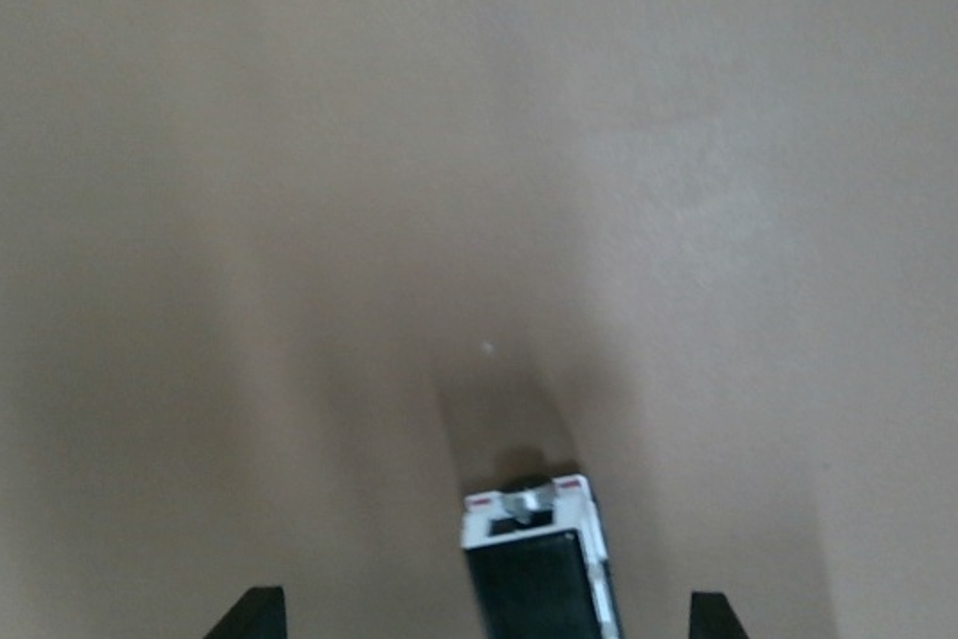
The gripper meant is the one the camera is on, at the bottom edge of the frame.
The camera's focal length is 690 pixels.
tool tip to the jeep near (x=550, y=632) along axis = 7.5cm
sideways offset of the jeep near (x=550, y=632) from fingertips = right: 1.5cm
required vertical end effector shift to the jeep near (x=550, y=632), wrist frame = down: 4.7cm
